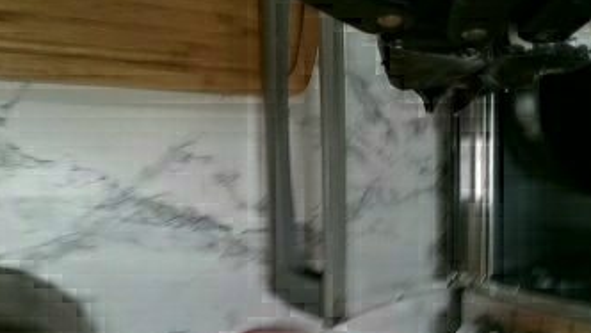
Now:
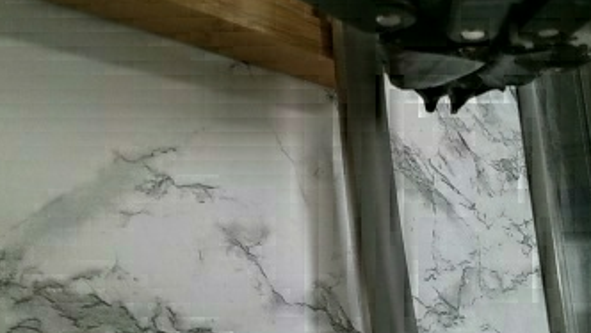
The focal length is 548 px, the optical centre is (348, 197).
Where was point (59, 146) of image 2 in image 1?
[145, 147]
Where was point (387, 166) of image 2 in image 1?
[284, 151]
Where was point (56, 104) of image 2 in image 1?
[143, 130]
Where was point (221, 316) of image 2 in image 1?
[214, 211]
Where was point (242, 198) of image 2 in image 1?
[225, 161]
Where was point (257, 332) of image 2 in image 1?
[231, 218]
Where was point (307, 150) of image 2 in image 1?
[261, 134]
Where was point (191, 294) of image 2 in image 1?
[200, 202]
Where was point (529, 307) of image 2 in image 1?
[418, 211]
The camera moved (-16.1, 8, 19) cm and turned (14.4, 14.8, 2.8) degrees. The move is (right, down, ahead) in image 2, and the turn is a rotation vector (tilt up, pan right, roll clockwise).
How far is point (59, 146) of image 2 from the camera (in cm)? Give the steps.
In image 1: (145, 147)
Lens distortion: small
Corrected for the turn = (145, 147) rotated by (-14.4, -14.8, -2.8) degrees = (-41, 305)
Shift in y = 305 - 146 = 159 px
Pixels from centre = 305 - 197 = 108 px
Depth = (focal length * move down - pixels from centre * move ahead) / shift = (548 * 8 - 108 * 19) / 159 = (4384 - 2052) / 159 = 2332 / 159 = 14.7 cm
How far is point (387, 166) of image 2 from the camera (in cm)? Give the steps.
In image 1: (284, 151)
Lens distortion: small
Corrected for the turn = (284, 151) rotated by (-14.4, -14.8, -2.8) degrees = (131, 299)
Shift in x = 131 - 387 = -256 px
Pixels from centre = 131 - 348 = -217 px
Depth = (focal length * move right - pixels from centre * move ahead) / shift = (548 * (-16.1) - (-217) * 19) / (-256) = (-8822.8 - (-4123)) / (-256) = -4699.8 / (-256) = 18.4 cm
